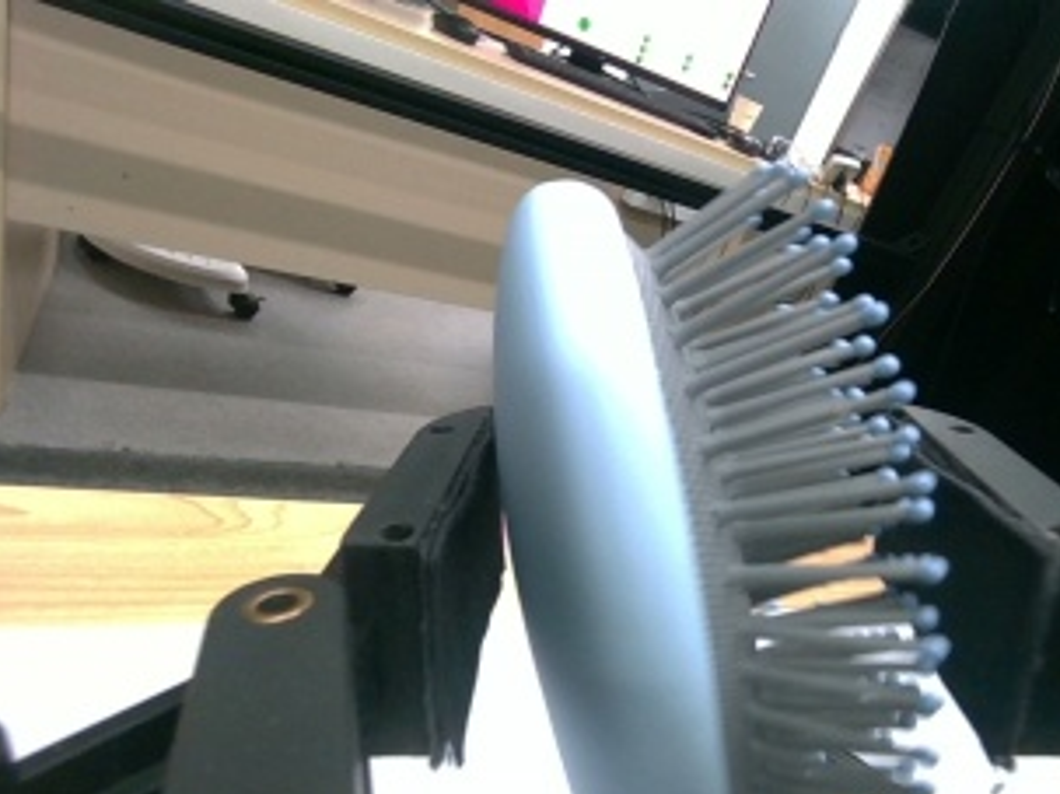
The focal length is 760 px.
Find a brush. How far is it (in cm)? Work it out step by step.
Location: (708, 449)
Opposite edges: (508, 529), (929, 491)
Size in pixels = sqrt((929 - 508)^2 + (529 - 491)^2) = 423 px
Actual size ≈ 4.0 cm
Distance from the camera = focal length * actual size / size in pixels = 760 * 4.0 / 423 = 7.2 cm
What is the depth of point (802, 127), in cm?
493.1
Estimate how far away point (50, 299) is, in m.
1.46
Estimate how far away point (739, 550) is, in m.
0.07
